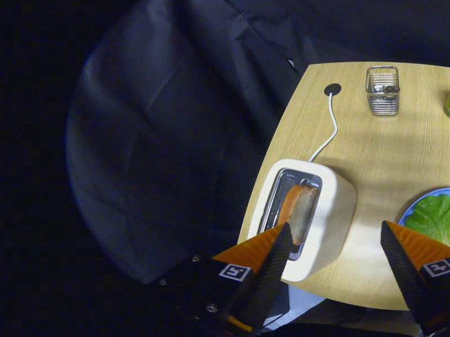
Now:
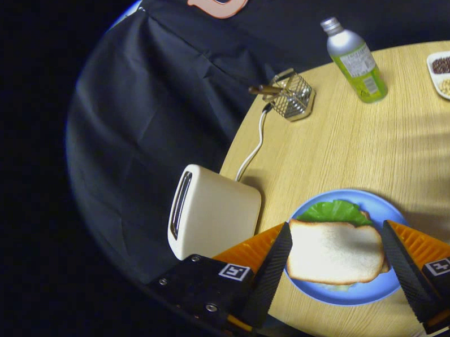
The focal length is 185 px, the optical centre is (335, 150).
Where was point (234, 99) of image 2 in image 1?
[263, 67]
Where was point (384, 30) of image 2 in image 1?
out of view
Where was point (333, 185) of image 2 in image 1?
[431, 182]
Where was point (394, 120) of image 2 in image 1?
out of view
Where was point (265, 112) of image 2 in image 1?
[330, 94]
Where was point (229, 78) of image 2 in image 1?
[265, 45]
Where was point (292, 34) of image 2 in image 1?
[366, 20]
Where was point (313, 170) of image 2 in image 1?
[412, 168]
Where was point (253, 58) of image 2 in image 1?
[299, 29]
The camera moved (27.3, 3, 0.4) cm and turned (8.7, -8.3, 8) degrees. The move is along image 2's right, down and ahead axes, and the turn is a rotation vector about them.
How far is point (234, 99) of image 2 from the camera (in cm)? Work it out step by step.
In image 1: (263, 67)
Lens distortion: too large to triangulate
Depth: about 86.8 cm
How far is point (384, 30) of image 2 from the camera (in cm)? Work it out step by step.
In image 1: out of view, so can't triangulate
Depth: about 42.4 cm
